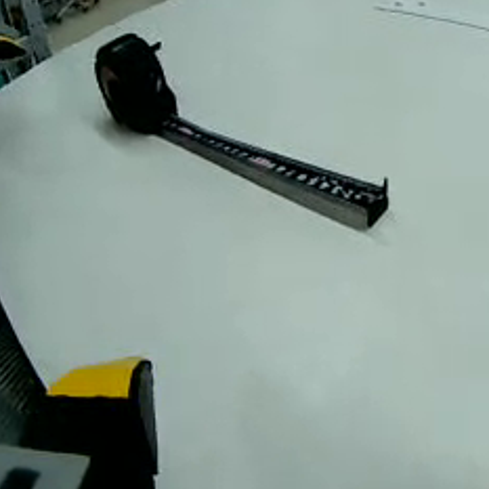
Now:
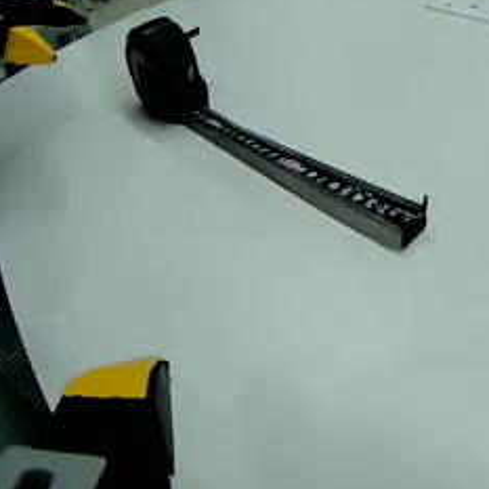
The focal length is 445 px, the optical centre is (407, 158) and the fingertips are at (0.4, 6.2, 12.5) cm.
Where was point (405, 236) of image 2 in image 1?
[370, 217]
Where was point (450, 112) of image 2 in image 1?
[406, 105]
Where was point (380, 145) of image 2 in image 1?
[342, 139]
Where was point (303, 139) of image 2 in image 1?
[269, 139]
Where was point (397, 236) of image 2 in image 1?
[363, 217]
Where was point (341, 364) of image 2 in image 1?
[321, 352]
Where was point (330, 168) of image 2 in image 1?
[297, 162]
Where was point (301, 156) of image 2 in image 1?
[269, 153]
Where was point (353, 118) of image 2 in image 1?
[315, 116]
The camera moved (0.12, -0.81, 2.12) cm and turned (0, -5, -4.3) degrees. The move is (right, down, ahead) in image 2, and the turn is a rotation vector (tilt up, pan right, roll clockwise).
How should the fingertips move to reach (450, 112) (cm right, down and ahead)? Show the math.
Match in image 1: (406, 105)
Lens distortion: small
With the camera's turn undone = (406, 105) rotated by (0, 5, 4.3) degrees = (449, 106)
Parallax in y = 106 - 112 = -6 px, too small to triangulate
Estimated depth ≈ 37.0 cm
Right of the camera = (x - centre x) * depth / focal length = (450 - 407) * 37.0 / 445 = 3.6 cm
Down from the camera = (y - centre y) * depth / focal length = (112 - 158) * 37.0 / 445 = -3.8 cm
From the fingertips = (right, down, depth) - fingertips = (3.6, -3.8, 37.0) - (0.4, 6.2, 12.5) = (3.2, -10.0, 24.5) cm
Between the fingers? no
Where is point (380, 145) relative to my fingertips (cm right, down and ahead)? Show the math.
Match in image 1: (342, 139)
Lens distortion: small
With the camera's turn undone = (342, 139) rotated by (0, 5, 4.3) degrees = (383, 136)
Parallax in y = 136 - 145 = -9 px, too small to triangulate
Estimated depth ≈ 33.1 cm
Right of the camera = (x - centre x) * depth / focal length = (380 - 407) * 33.1 / 445 = -2.0 cm
Down from the camera = (y - centre y) * depth / focal length = (145 - 158) * 33.1 / 445 = -1.0 cm
From the fingertips = (right, down, depth) - fingertips = (-2.0, -1.0, 33.1) - (0.4, 6.2, 12.5) = (-2.4, -7.2, 20.6) cm
Between the fingers? no
